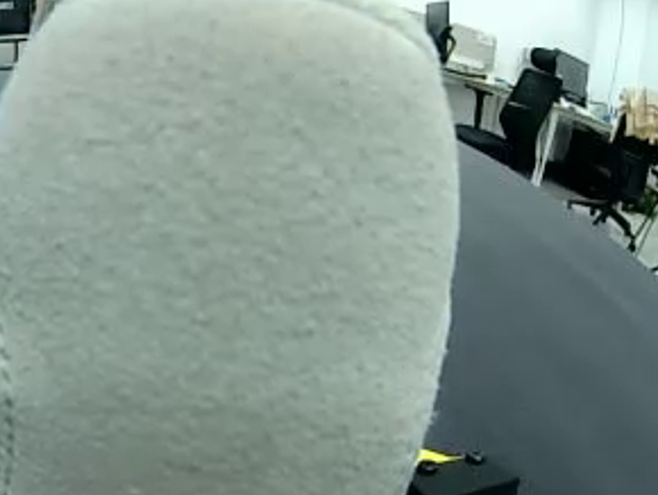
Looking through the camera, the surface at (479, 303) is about 9.9 in away.
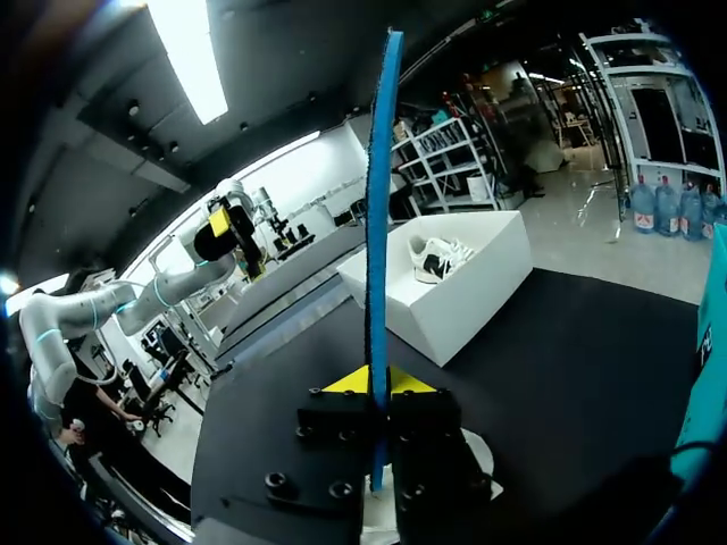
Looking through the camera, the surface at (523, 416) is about 8.9 in away.
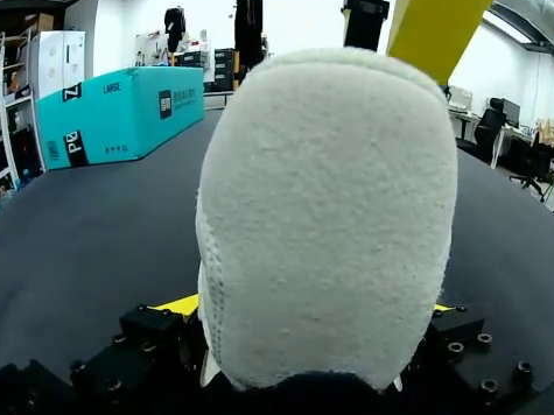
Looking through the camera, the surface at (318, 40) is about 99.0 in away.
